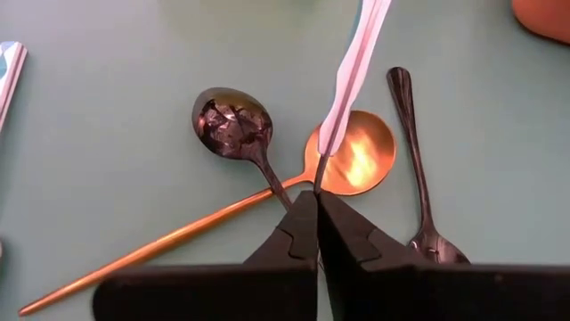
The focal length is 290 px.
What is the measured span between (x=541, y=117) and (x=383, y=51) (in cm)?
12.2

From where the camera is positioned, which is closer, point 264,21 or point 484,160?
point 484,160

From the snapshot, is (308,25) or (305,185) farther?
(308,25)

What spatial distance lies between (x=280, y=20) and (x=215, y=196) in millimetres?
151

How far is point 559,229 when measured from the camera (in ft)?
0.56

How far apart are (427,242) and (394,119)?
8.4cm

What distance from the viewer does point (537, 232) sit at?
170mm

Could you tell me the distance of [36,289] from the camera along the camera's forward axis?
0.473 ft

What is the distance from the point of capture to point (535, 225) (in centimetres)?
17.2

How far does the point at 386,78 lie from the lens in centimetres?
21.1

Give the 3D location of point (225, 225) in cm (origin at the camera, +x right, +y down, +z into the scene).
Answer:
(-3.2, 3.7, 16.2)

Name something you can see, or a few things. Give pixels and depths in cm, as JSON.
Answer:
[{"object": "central spoons", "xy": [356, 160], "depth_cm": 16.1}]

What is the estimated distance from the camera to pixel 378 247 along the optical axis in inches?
2.51

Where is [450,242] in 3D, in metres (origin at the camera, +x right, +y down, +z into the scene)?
(0.098, 0.048, 0.165)

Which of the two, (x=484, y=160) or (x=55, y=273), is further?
(x=484, y=160)

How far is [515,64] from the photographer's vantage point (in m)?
0.22

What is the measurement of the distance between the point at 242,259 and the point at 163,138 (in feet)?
0.30

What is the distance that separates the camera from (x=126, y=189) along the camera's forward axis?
16.7 cm
